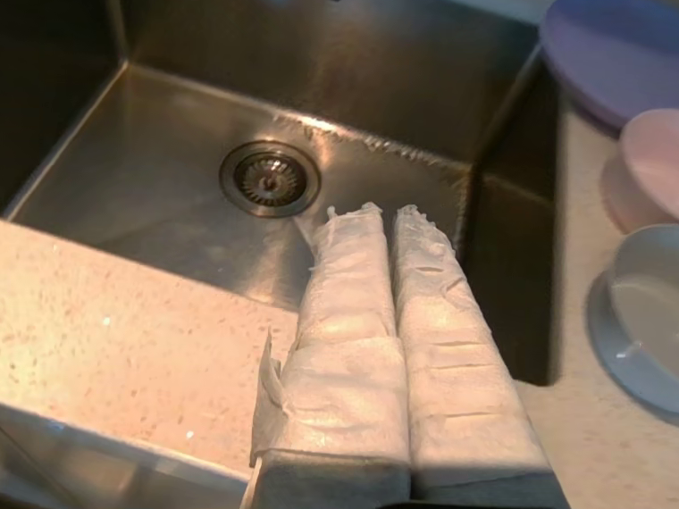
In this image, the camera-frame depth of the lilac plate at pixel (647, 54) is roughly 57.4 cm.
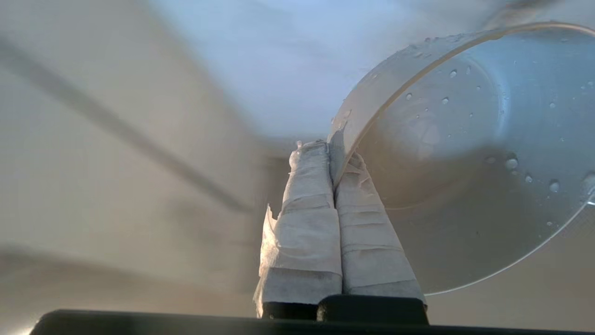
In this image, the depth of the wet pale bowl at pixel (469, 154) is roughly 17.4 cm.
